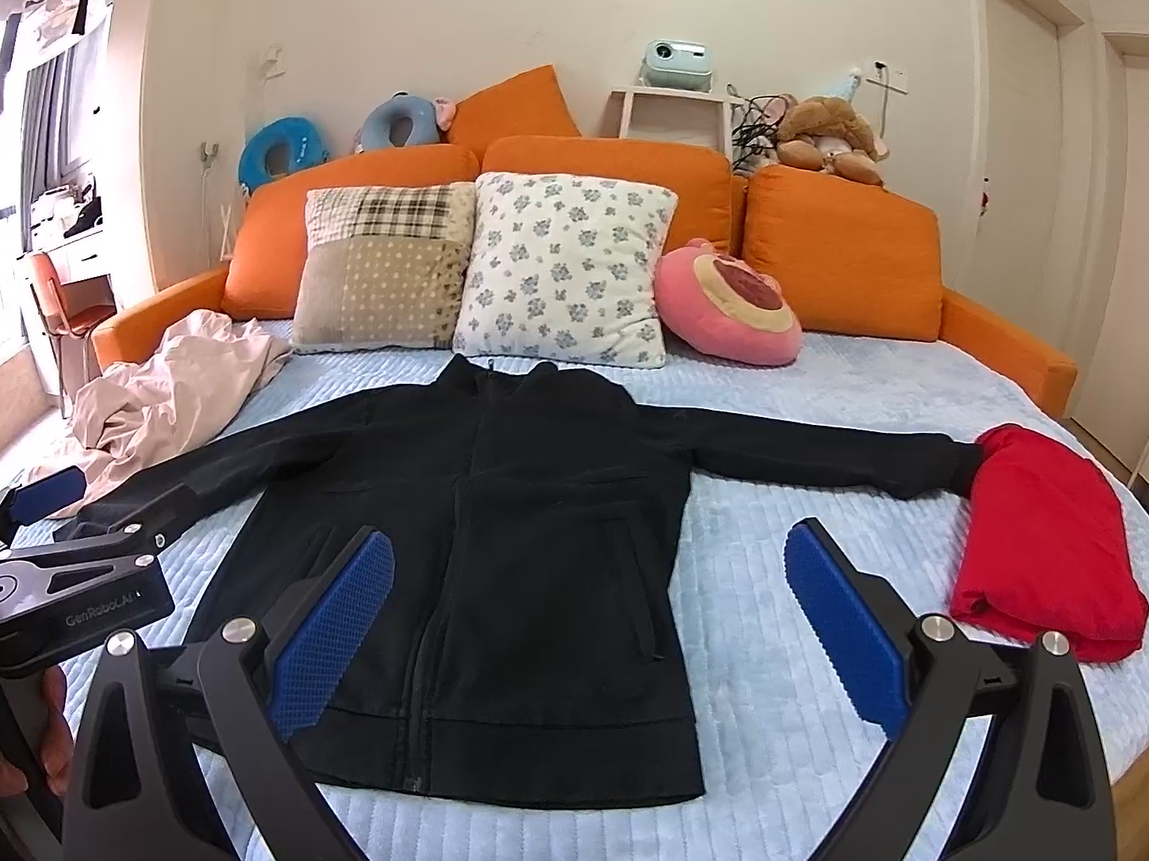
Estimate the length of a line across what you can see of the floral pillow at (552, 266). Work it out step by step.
Real size ≈ 36.3 cm
Edge pixels: (469, 260), (653, 275)
Apparent size = sqrt((653 - 469)^2 + (275 - 260)^2) = 185 px
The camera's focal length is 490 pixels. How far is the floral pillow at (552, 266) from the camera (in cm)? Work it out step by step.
Depth = focal length * real size / apparent size = 490 * 36.3 / 185 = 96.1 cm
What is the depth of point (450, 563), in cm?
42.8
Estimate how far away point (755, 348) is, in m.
0.901
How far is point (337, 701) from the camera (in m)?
0.276
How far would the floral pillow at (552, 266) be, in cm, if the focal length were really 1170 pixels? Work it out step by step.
Depth = focal length * real size / apparent size = 1170 * 36.3 / 185 = 229.6 cm
